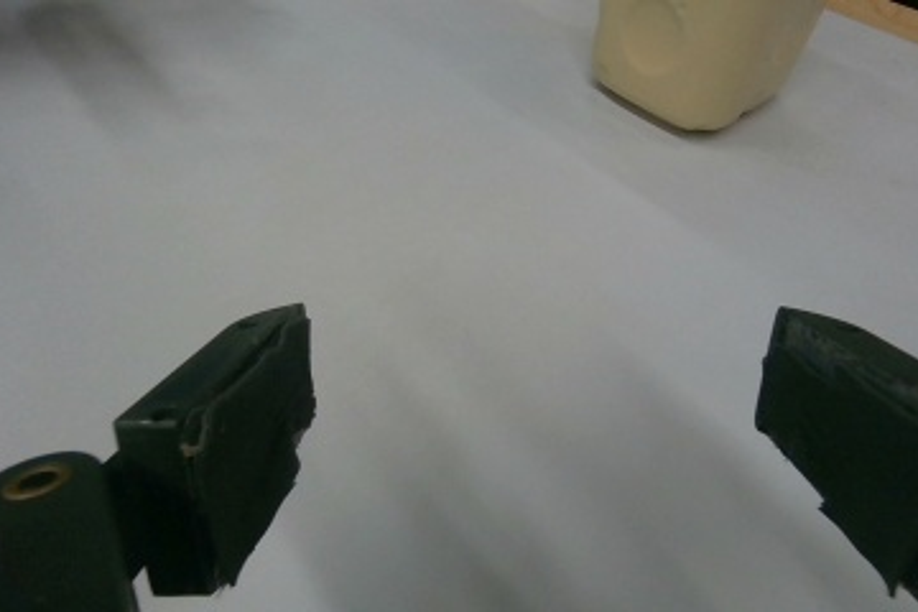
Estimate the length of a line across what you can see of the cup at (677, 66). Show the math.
Actual size ≈ 9.4 cm
Opposite edges: (592, 66), (791, 66)
Size in pixels = 791 - 592 = 199 px
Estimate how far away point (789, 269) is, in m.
0.22
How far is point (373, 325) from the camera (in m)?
0.20
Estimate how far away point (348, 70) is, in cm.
30.1
